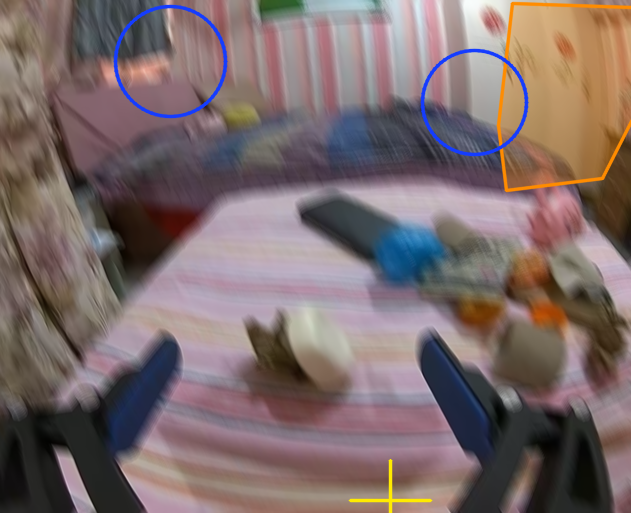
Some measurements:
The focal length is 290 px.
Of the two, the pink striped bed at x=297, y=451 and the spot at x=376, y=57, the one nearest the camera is the pink striped bed at x=297, y=451.
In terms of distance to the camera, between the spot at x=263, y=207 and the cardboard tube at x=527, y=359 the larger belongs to the spot at x=263, y=207.
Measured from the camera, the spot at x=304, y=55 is 2294 mm away.
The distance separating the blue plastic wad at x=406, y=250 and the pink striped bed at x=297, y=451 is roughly 192 mm.
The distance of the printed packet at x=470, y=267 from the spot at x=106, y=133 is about 1727 mm.
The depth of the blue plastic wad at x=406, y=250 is 263 mm.
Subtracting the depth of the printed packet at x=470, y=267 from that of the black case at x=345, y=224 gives 118 mm.
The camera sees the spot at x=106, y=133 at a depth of 1193 mm.
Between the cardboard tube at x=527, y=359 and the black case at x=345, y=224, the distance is 266 mm.
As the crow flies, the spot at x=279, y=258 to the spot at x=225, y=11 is 3149 mm.
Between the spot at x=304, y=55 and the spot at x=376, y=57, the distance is 675 mm.
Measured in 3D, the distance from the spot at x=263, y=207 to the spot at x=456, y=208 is 303 mm.
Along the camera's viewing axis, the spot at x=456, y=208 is 404 mm out.
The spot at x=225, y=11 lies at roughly 2076 mm from the camera.
